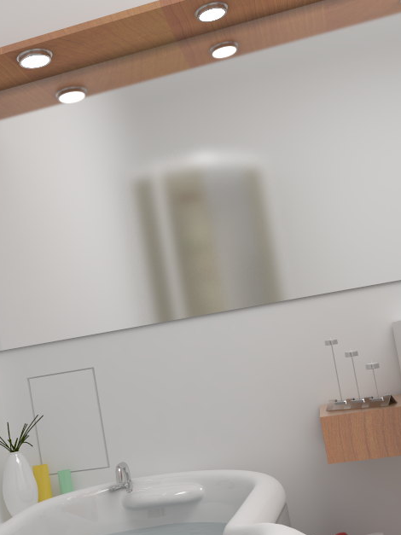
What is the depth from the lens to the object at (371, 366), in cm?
207.3
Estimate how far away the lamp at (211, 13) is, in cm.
225.6
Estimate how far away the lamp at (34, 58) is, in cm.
237.9
